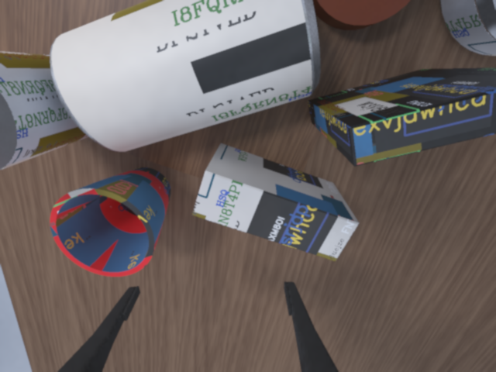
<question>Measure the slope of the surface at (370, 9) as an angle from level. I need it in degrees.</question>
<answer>0</answer>
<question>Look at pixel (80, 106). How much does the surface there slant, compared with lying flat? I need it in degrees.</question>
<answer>5</answer>
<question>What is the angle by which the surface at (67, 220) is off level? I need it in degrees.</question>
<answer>82</answer>
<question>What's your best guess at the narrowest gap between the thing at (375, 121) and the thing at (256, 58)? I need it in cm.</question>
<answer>0.7</answer>
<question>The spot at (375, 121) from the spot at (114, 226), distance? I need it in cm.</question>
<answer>17.9</answer>
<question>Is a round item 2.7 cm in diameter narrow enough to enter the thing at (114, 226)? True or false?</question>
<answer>true</answer>
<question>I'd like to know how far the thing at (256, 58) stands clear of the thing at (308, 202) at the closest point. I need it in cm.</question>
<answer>1.8</answer>
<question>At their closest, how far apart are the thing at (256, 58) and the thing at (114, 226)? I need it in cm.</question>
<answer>1.7</answer>
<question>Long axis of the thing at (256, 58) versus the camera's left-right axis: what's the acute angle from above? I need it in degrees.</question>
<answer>17</answer>
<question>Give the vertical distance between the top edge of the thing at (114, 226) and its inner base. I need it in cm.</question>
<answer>6.2</answer>
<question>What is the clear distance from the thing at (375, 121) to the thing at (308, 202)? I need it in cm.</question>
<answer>3.6</answer>
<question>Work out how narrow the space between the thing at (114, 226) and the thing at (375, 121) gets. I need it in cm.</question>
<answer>10.6</answer>
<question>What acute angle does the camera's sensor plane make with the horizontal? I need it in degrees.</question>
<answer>24</answer>
